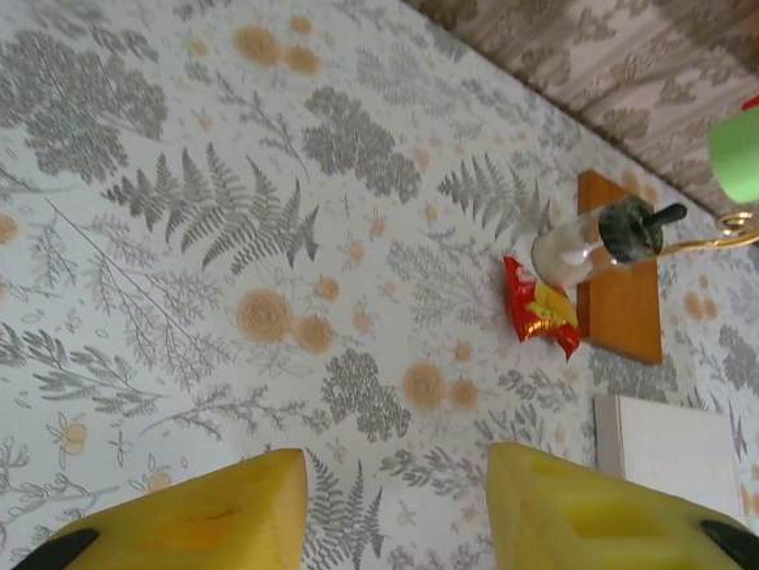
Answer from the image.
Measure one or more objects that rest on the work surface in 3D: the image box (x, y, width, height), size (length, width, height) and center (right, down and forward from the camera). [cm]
- red snack packet: [504, 256, 76, 104]; [8.5, 7.2, 4.1]; [15.1, 2.3, 49.2] cm

